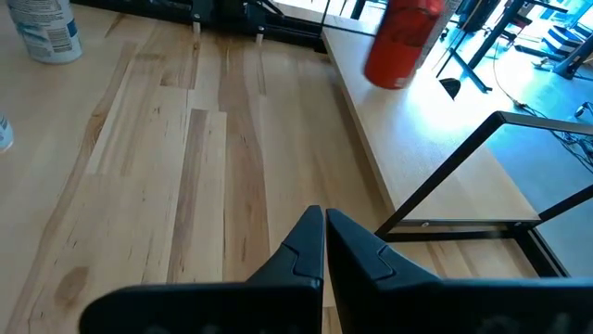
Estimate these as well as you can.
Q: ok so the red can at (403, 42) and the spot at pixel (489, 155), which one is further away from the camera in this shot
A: The spot at pixel (489, 155), I'd say.
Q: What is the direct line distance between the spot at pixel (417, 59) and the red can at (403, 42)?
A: It comes to 0.039 metres.
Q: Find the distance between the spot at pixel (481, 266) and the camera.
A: I'd estimate 0.339 metres.
